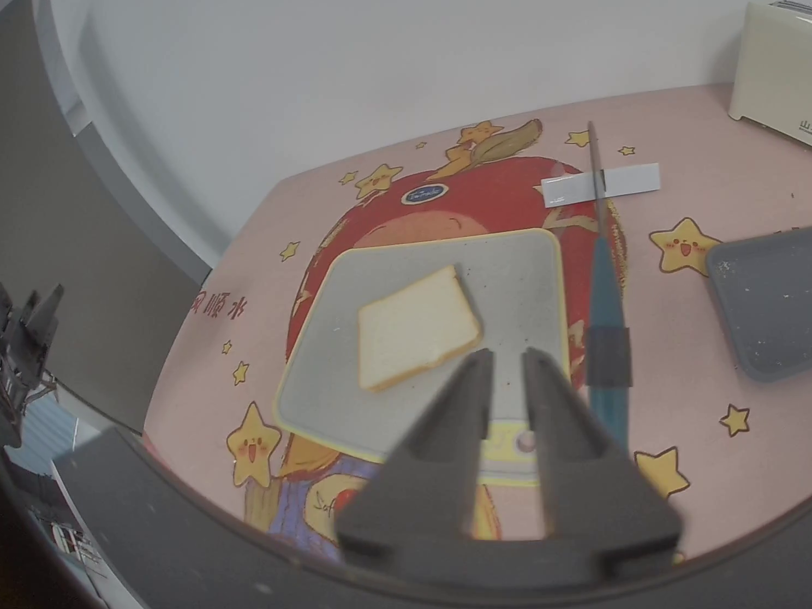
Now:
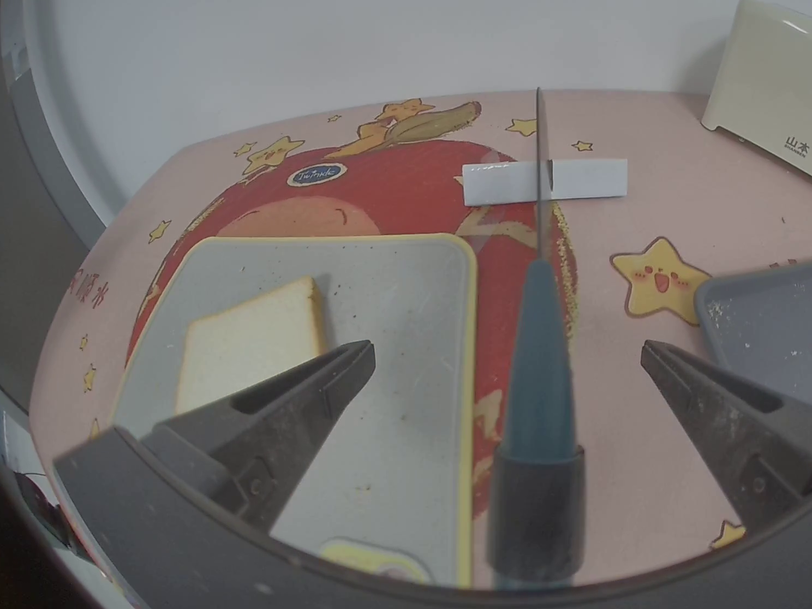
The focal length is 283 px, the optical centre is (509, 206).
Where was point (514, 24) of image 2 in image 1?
[559, 50]
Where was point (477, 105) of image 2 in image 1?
[538, 123]
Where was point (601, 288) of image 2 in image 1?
[643, 255]
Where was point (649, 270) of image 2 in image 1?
[676, 242]
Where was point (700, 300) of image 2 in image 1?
[709, 259]
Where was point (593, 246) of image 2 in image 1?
[637, 228]
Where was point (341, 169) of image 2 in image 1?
[444, 188]
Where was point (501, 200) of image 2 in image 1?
[570, 201]
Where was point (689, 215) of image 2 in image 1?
[710, 199]
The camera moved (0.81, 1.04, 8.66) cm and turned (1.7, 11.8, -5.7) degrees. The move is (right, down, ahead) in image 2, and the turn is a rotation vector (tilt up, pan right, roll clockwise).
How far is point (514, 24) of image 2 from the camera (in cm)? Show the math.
Match in image 1: (559, 50)
Lens distortion: too large to triangulate
Depth ~ 31.6 cm
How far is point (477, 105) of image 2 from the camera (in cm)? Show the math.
Match in image 1: (538, 123)
Lens distortion: small
With the camera's turn undone = (538, 123) rotated by (-1.7, -11.8, 5.7) degrees = (487, 133)
Shift in y = 133 - 105 = 28 px
Pixels from centre = 133 - 206 = -73 px
Depth = (focal length * move down - pixels from centre * move ahead) / shift = (283 * 1.04 - (-73) * 8.66) / 28 = (294.32 - (-632.18)) / 28 = 926.5 / 28 = 33.1 cm
